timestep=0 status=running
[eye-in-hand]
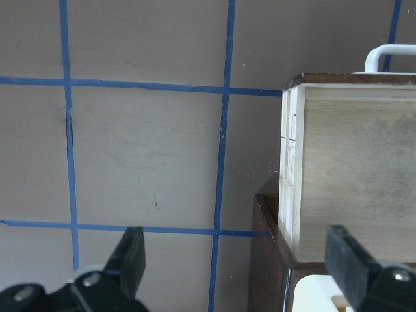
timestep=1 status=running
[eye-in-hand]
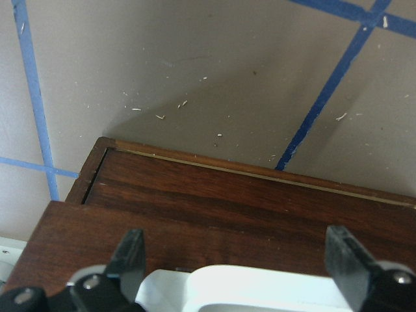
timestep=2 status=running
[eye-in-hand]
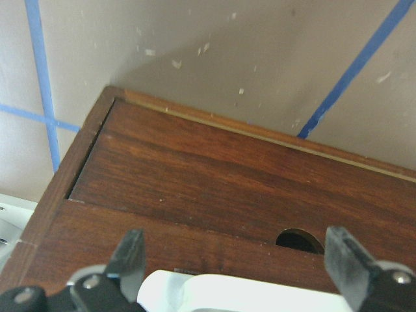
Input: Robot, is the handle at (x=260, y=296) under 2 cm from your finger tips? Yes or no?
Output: No
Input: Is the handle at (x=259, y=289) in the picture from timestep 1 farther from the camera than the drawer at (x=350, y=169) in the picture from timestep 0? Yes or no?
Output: No
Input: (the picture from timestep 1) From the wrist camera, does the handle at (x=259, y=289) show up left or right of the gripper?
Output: Right
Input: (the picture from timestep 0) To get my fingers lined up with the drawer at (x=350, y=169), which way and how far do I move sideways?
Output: Right: 15.0 cm
